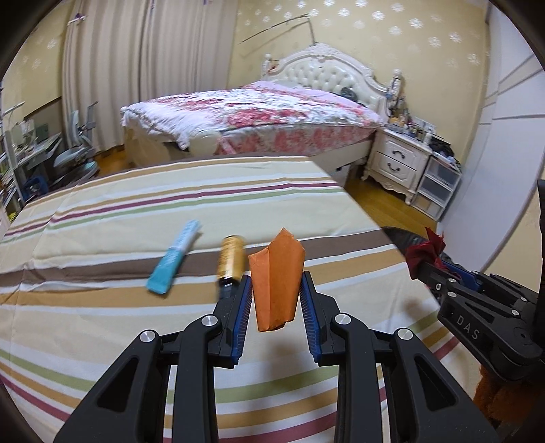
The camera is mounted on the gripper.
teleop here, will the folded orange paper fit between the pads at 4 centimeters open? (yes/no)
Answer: yes
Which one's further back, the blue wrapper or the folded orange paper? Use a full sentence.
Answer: Between the blue wrapper and the folded orange paper, the object deeper in the scene is the blue wrapper.
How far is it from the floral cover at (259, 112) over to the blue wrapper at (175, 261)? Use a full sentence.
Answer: Between the floral cover and the blue wrapper, the distance is 78.9 centimeters.
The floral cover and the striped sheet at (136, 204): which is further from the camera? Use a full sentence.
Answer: In terms of distance to the camera, between the floral cover and the striped sheet the larger belongs to the floral cover.
